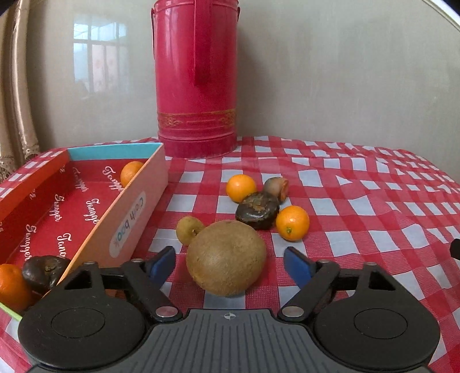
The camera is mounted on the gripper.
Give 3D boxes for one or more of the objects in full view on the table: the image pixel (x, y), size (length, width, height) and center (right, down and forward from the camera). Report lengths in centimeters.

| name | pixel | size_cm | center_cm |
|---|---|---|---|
| round brown fruit | [226, 257] | [4.8, 4.3, 4.3] | [-0.2, 5.5, 14.1] |

